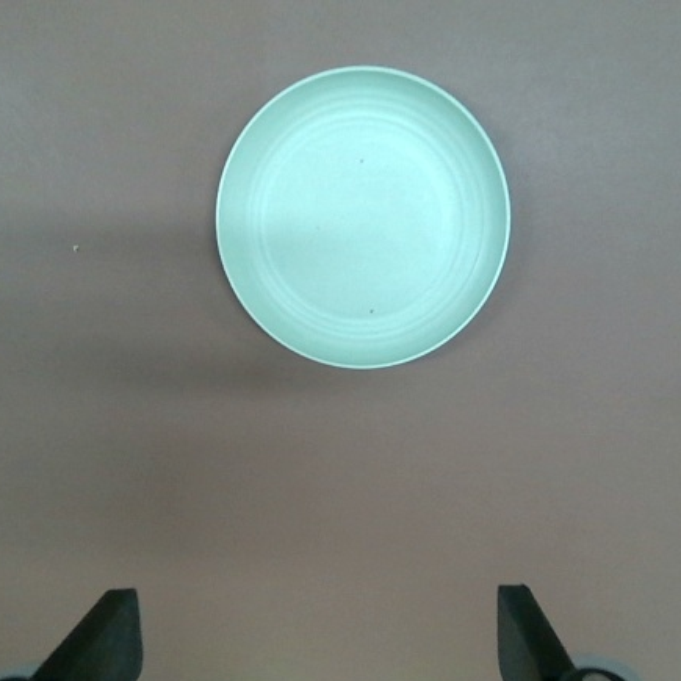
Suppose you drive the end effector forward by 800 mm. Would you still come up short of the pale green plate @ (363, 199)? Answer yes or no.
No.
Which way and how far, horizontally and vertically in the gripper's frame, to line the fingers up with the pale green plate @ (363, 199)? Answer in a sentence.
Move the gripper 18 mm to the right and 163 mm up.
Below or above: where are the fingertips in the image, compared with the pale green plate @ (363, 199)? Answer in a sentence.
In the image, the fingertips are below the pale green plate @ (363, 199).
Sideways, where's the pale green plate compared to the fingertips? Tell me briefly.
Roughly 18 mm to the right.
